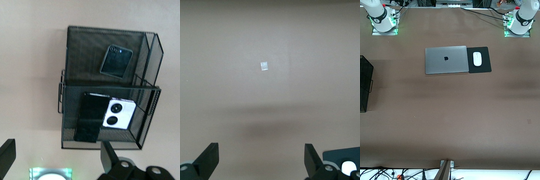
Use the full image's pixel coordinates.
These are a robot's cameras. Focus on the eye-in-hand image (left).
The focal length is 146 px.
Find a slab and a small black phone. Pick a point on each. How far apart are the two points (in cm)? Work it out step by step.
Slab: at (89, 117), depth ~ 40.0 cm
Small black phone: at (116, 61), depth ~ 42.3 cm
Gap in the image plane ~ 18.1 cm
Depth gap = 42.3 - 40.0 = 2.3 cm
Total distance = sqrt(gap in the image plane**2 + depth gap**2) = sqrt(18.1**2 + 2.3**2) = 18.2 cm
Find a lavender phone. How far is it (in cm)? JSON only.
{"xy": [119, 113], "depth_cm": 39.9}
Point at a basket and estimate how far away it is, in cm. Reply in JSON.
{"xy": [65, 87], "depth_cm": 35.1}
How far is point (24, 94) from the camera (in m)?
0.516
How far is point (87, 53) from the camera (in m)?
0.471
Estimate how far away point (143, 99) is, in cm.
43.2
